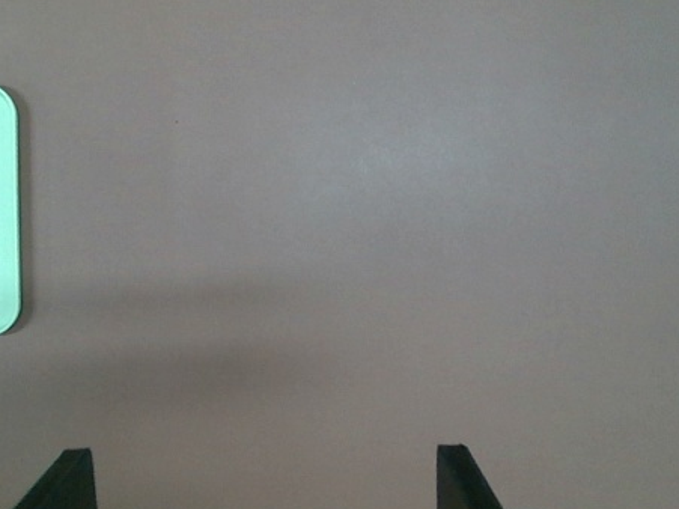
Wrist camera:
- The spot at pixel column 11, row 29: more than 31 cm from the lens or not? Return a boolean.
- True
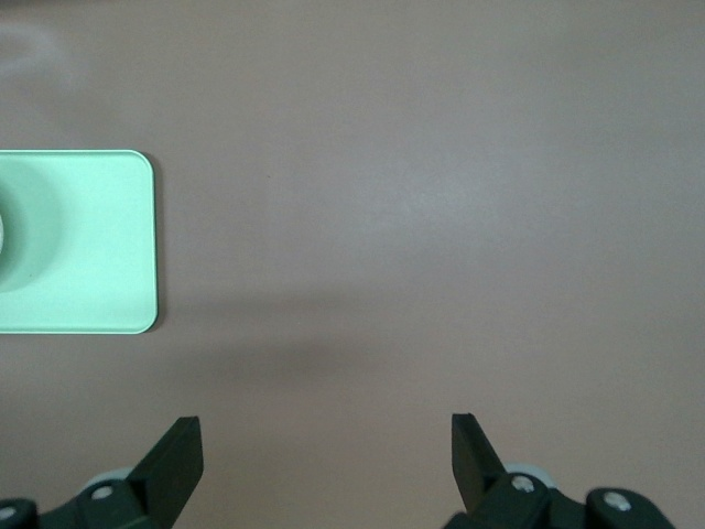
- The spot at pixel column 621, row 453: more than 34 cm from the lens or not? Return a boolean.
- True
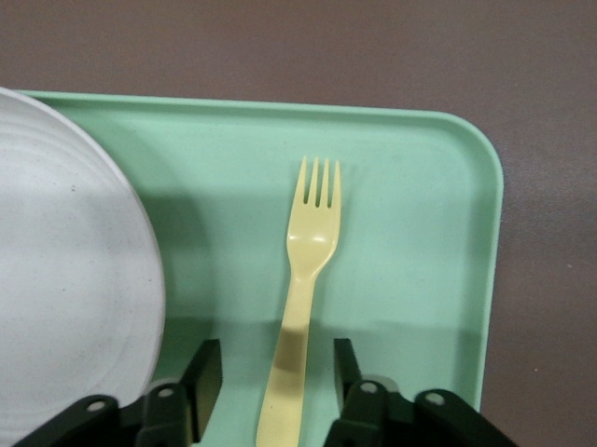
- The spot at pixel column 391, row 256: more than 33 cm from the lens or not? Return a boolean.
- False
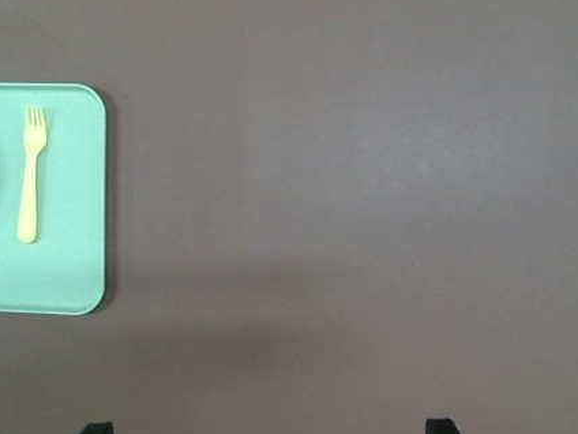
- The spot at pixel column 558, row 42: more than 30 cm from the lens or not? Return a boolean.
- True
